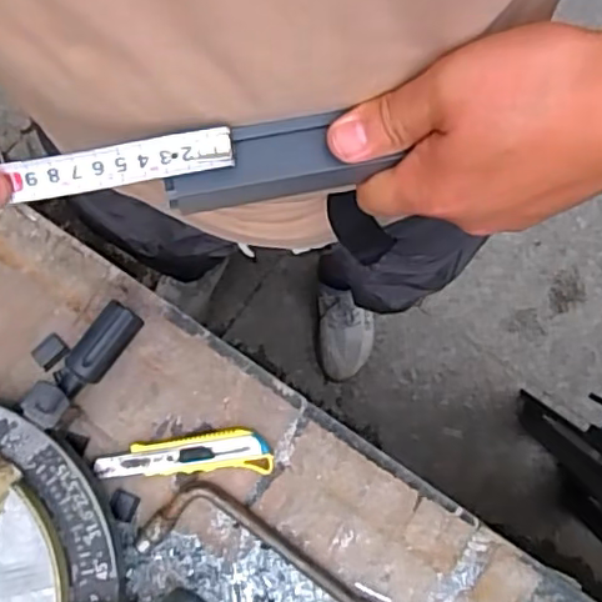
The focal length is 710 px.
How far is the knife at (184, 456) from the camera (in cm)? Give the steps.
Opposite edges: (93, 463), (275, 457)
True size across the line of sight ~ 17.8 cm
Apparent size = sqrt((275 - 93)**2 + (463 - 457)**2) = 182 px
Distance from the camera = focal length * true size / apparent size = 710 * 17.8 / 182 = 69.4 cm
